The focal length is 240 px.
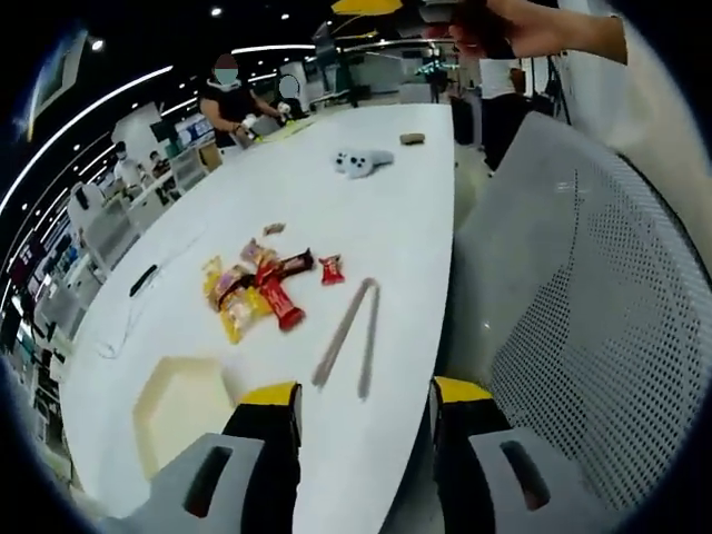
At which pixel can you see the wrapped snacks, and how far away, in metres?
(258,292), 0.310 metres

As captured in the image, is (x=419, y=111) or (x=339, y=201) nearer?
(x=339, y=201)

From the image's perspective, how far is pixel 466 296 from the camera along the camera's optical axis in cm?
27.0

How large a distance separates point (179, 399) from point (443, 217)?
1.581 ft

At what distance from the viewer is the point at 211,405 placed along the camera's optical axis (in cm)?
20.5

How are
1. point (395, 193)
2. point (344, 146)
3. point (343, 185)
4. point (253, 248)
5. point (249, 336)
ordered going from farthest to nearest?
point (344, 146) → point (343, 185) → point (395, 193) → point (253, 248) → point (249, 336)

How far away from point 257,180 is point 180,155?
2.43 metres

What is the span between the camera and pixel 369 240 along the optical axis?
354 millimetres

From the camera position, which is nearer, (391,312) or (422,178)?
(391,312)

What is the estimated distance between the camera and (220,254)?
0.42 meters

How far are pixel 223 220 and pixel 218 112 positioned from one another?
1.14 m

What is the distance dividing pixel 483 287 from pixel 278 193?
1.684 ft

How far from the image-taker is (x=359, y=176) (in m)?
0.52

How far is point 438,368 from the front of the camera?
0.733ft

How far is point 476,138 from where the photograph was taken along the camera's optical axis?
92.61 inches

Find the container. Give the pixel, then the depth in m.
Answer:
(176, 401), 0.207 m

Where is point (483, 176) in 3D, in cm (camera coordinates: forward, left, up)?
(186.6, -115.6, 90.5)

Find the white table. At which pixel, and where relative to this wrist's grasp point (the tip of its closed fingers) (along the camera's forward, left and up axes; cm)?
(367, 189), offset (34.6, -1.8, 22.3)

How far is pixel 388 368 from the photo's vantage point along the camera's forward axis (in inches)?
8.62

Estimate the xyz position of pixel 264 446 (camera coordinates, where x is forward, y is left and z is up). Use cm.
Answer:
(5.5, 3.0, -5.5)
